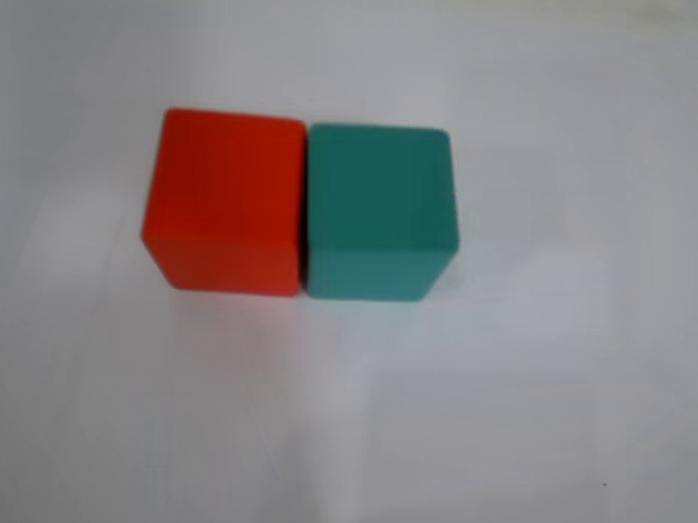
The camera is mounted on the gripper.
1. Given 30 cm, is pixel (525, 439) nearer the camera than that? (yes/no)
Yes
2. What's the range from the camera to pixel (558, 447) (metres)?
I'd estimate 0.162 m.
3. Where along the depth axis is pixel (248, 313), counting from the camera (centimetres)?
Somewhere near 16.4 cm.
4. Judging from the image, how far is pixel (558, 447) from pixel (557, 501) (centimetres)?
roughly 1.6 cm
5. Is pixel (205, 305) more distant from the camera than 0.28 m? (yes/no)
No
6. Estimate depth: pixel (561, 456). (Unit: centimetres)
I'd estimate 16.0 cm.
